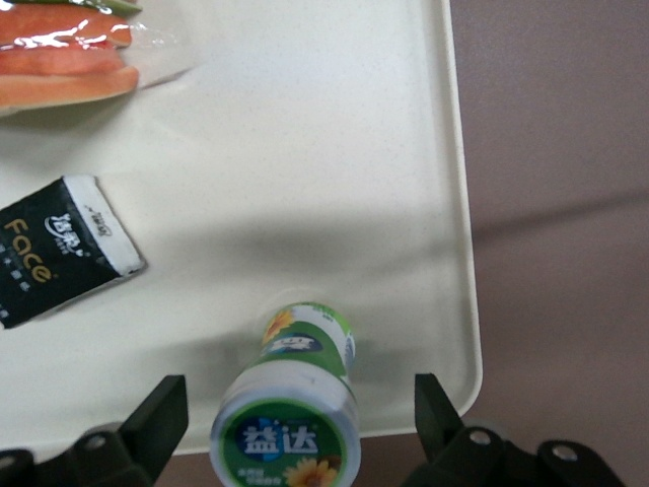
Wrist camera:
**Question:** Quick one: the spot at (160, 412) nearer the lens than the spot at (111, 472)?
**Answer:** No

**Question:** Find out if the green gum is farther than 27 cm from the camera
(Use "None" if it's out of view.)
**Answer:** No

**Question:** Quick one: depth of the black packet? (Unit: centimeters) Leave out the unit. (Use "None" if it's out of view.)
**Answer:** 18.6

